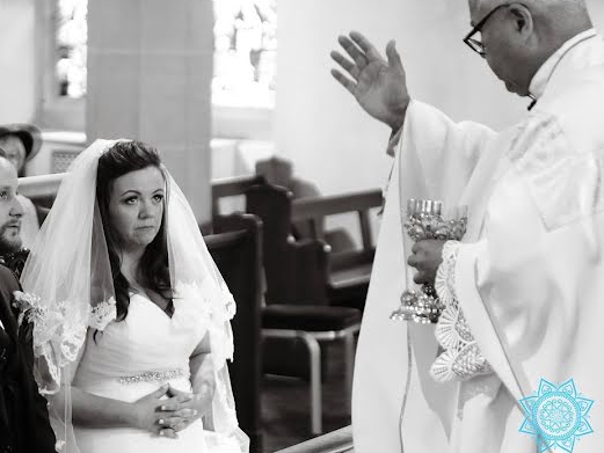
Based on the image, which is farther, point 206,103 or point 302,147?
point 302,147

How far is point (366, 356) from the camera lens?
3.14 meters

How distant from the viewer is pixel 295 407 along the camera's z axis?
7.88 m

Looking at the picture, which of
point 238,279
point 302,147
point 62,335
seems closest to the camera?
point 62,335

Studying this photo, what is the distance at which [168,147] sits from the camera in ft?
27.7

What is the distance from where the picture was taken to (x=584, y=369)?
2.94 m

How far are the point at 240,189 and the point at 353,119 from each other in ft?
3.55

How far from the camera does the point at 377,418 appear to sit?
309 centimetres

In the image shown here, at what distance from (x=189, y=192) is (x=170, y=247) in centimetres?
448

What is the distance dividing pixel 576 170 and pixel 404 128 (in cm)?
41

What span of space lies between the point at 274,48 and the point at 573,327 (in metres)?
9.30

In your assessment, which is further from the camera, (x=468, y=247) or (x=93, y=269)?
(x=93, y=269)

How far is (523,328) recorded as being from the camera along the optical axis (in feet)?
9.64

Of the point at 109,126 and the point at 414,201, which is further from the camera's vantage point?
the point at 109,126

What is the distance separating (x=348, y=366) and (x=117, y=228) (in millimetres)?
4130

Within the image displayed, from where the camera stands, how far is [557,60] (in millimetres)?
3066

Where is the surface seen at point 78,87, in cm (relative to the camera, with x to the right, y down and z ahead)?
(-190, -118, 1285)

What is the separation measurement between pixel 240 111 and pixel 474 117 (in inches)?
92.3

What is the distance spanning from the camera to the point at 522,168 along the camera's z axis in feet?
9.75

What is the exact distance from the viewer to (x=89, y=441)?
3876 mm

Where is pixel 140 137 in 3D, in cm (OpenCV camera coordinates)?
(-90, -50, 846)

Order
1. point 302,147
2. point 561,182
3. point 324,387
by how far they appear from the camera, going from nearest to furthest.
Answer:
point 561,182 → point 324,387 → point 302,147

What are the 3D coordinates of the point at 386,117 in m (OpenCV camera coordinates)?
(0.18, -0.23, 3.21)
